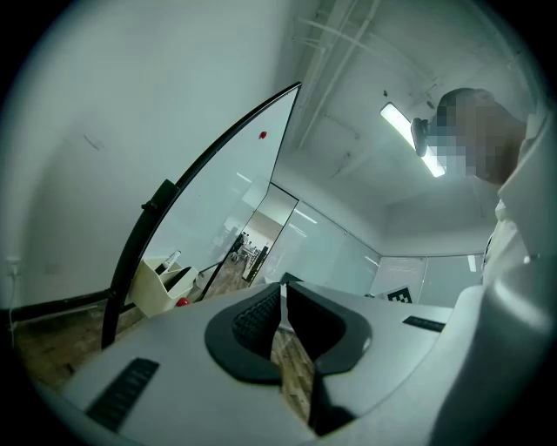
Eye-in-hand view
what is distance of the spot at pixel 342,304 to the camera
Approximately 0.2 ft.
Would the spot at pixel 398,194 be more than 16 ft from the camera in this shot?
No
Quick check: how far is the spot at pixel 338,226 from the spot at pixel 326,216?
It comes to 1.1 ft.
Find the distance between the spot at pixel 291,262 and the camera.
7.3 ft.
